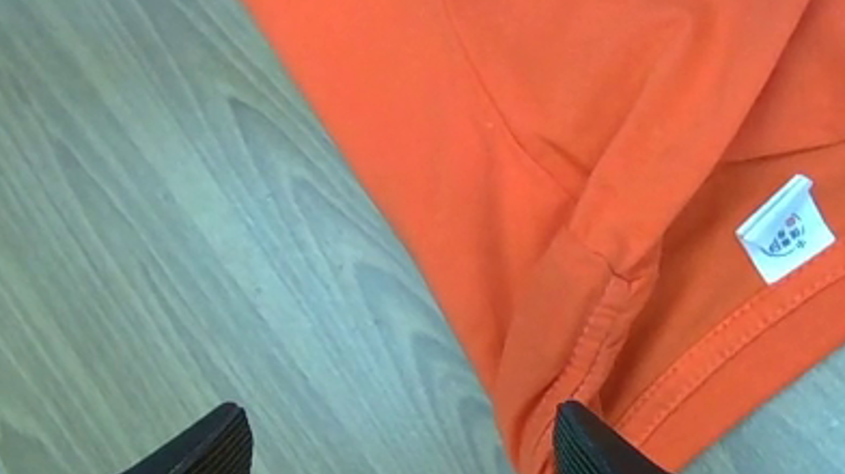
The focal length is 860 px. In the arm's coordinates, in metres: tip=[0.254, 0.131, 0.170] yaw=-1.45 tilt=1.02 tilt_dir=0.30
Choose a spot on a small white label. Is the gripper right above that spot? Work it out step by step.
Small white label: at (785, 233)
Spot straight below the gripper: (527, 419)
Offset right in the image ≈ 0.083 m
Offset up in the image ≈ 0.059 m
Image right, in the arm's axes = (cos(yaw), sin(yaw)) = (cos(-1.45), sin(-1.45)) = (0.121, -0.993)
Image up, in the arm's axes = (-sin(yaw), cos(yaw)) = (0.993, 0.121)
Move = offset right * image right + offset up * image up = 0.083 * (0.121, -0.993) + 0.059 * (0.993, 0.121) = (0.069, -0.075) m
Target = tip + move = (0.254, 0.131) + (0.069, -0.075) = (0.323, 0.056) m
Length of the move = sqrt(0.069^2 + (-0.075)^2) = 0.102 m
Lined up (within 0.02 m)? 0.102 >= 0.02, so no
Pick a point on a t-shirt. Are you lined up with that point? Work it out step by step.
T-shirt: at (695, 76)
Spot straight below the gripper: (527, 419)
Offset right in the image ≈ 0.057 m
Offset up in the image ≈ 0.111 m
Image right, in the arm's axes = (cos(yaw), sin(yaw)) = (cos(-1.45), sin(-1.45)) = (0.121, -0.993)
Image up, in the arm's axes = (-sin(yaw), cos(yaw)) = (0.993, 0.121)
Move = offset right * image right + offset up * image up = 0.057 * (0.121, -0.993) + 0.111 * (0.993, 0.121) = (0.117, -0.043) m
Target = tip + move = (0.254, 0.131) + (0.117, -0.043) = (0.371, 0.088) m
Length of the move = sqrt(0.117^2 + (-0.043)^2) = 0.125 m
Lined up (within 0.02 m)? 0.125 >= 0.02, so no
